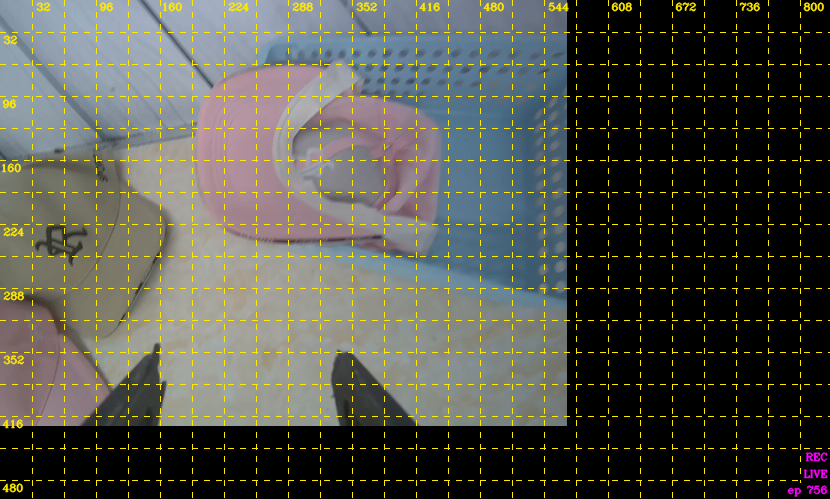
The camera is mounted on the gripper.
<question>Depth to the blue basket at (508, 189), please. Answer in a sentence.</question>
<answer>The depth is 0.246 m.</answer>
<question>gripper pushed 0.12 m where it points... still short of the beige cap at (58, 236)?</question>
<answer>Yes</answer>
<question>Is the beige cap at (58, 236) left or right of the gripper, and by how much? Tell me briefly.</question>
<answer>Best guess: 0.208 m to the left.</answer>
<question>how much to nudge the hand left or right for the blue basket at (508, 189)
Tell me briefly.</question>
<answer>Something like 0.246 m to the right.</answer>
